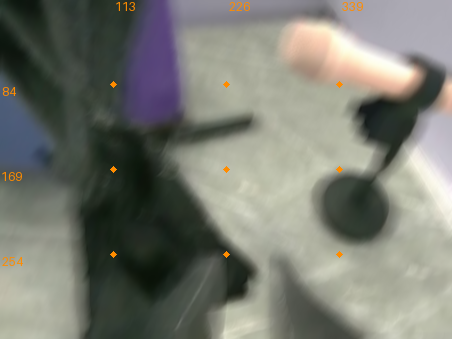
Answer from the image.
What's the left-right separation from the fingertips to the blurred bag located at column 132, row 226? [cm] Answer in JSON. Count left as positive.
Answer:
{"left_cm": 4.4}
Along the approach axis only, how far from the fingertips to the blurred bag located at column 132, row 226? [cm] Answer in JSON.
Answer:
{"estimate_cm": 2.4}
